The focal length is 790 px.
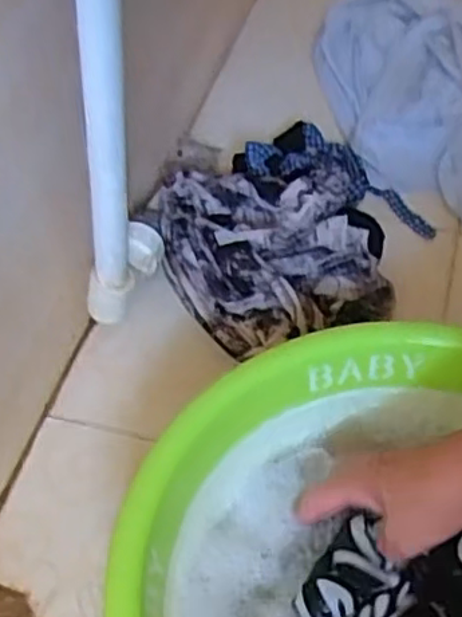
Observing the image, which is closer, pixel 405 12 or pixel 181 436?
pixel 181 436

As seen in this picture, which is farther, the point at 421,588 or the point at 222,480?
the point at 222,480

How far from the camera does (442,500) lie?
1.440 feet

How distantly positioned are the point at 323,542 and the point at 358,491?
4.5cm

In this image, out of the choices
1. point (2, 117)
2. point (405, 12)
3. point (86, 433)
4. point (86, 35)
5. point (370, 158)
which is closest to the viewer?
point (86, 35)

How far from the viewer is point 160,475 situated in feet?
1.513

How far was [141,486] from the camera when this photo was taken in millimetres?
456

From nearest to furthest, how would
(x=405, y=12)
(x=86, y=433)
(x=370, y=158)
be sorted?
1. (x=86, y=433)
2. (x=370, y=158)
3. (x=405, y=12)

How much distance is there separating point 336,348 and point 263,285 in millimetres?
115

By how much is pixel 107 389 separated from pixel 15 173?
189mm

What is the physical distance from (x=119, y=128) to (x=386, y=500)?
28.9 centimetres

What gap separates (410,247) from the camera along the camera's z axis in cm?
74.8

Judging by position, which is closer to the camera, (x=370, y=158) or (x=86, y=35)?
(x=86, y=35)

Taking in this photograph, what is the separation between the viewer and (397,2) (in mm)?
948

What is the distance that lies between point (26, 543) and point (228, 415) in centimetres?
18.7

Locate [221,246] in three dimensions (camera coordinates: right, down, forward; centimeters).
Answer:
(-0.8, -5.1, 65.5)

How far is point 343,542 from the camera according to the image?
0.489m

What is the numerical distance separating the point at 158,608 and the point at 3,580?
0.163 meters

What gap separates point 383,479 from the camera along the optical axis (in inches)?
18.15

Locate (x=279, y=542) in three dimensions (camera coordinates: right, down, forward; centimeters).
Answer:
(3.1, 15.2, 50.3)

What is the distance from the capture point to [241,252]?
64.6 centimetres

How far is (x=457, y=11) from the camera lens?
0.925 m

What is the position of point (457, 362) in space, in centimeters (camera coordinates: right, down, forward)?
(15.3, 3.7, 52.8)
